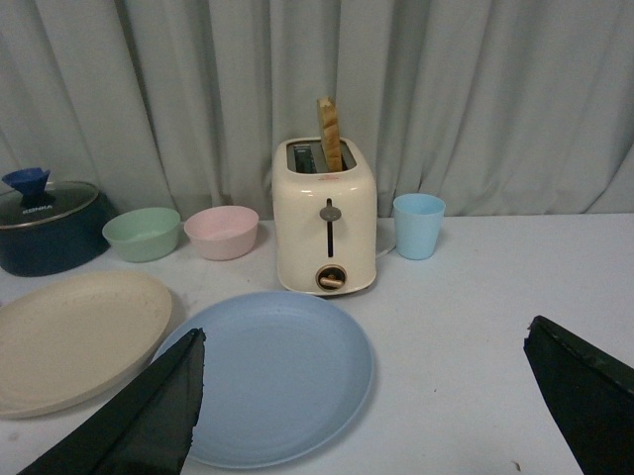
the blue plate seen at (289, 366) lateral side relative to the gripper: Left.
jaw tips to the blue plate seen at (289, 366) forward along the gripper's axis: 8.8 in.
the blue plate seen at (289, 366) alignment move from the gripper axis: 1.5 in to the left; 10.2 in down.
